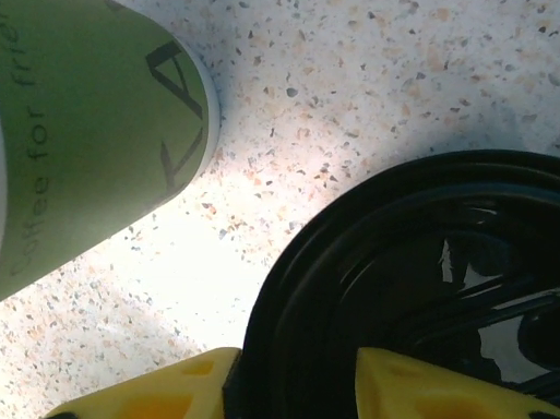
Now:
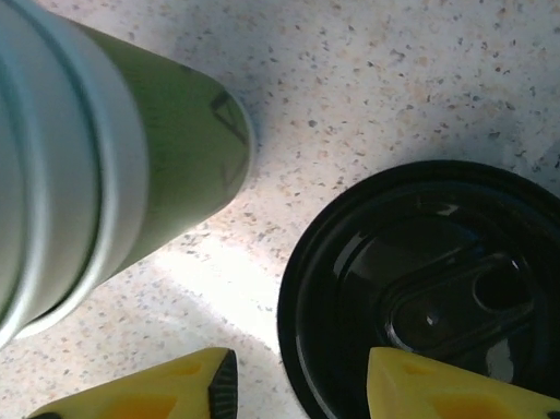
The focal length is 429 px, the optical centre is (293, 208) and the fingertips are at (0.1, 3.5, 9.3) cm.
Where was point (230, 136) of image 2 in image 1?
[177, 105]
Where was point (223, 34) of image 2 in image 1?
out of view
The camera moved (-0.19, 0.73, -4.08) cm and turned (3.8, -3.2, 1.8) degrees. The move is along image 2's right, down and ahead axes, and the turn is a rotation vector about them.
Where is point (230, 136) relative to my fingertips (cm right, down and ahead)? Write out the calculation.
Match in image 1: (177, 105)
Lens distortion: small
Corrected for the turn = (177, 105) rotated by (-3.8, 3.2, -1.8) degrees = (201, 139)
Disparity in x = 201 - 230 = -29 px
Pixels from centre = 201 - 293 = -92 px
Depth = (focal length · move right - pixels from centre · move ahead) / disparity = (429 · (-0.19) - (-92) · (-4.08)) / (-29) = (-81.51 - 375.36) / (-29) = -456.87 / (-29) = 15.8 cm
Right of the camera = (x - centre x) · depth / focal length = (230 - 293) · 15.8 / 429 = -2.3 cm
Down from the camera = (y - centre y) · depth / focal length = (136 - 208) · 15.8 / 429 = -2.7 cm
Offset = (right, down, depth) - fingertips = (-2.3, -2.7, 15.8) - (0.1, 3.5, 9.3) = (-2.4, -6.2, 6.5) cm
Between the fingers? no
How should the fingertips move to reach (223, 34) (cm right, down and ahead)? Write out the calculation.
Match in image 1: out of view, so can't triangulate
Depth ≈ 18.8 cm
Right of the camera = (x - centre x) · depth / focal length = (223 - 293) · 18.8 / 429 = -3.1 cm
Down from the camera = (y - centre y) · depth / focal length = (34 - 208) · 18.8 / 429 = -7.6 cm
Offset = (right, down, depth) - fingertips = (-3.1, -7.6, 18.8) - (0.1, 3.5, 9.3) = (-3.2, -11.1, 9.5) cm
Between the fingers? no
